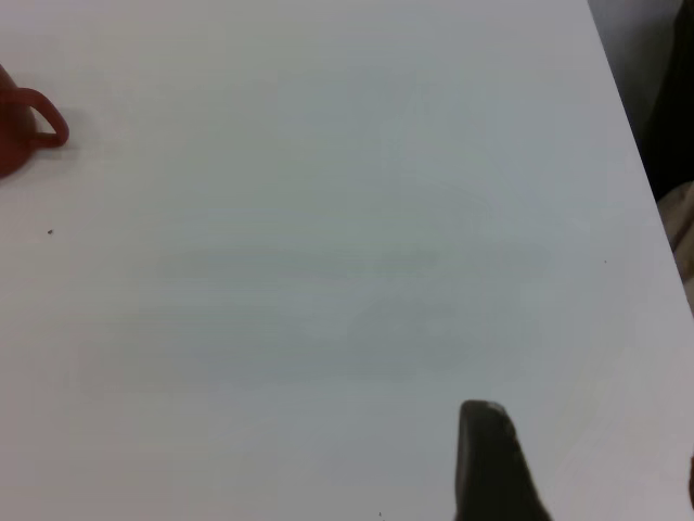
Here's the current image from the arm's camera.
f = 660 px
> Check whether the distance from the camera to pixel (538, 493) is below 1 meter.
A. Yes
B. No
A
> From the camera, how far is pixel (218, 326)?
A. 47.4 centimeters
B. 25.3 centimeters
A
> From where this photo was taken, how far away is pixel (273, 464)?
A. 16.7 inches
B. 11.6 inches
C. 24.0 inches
A
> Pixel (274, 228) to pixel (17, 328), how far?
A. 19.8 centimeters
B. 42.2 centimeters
A
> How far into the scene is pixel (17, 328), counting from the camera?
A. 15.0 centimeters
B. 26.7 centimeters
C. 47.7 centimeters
C
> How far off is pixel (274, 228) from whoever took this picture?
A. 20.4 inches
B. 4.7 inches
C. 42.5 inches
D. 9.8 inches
A
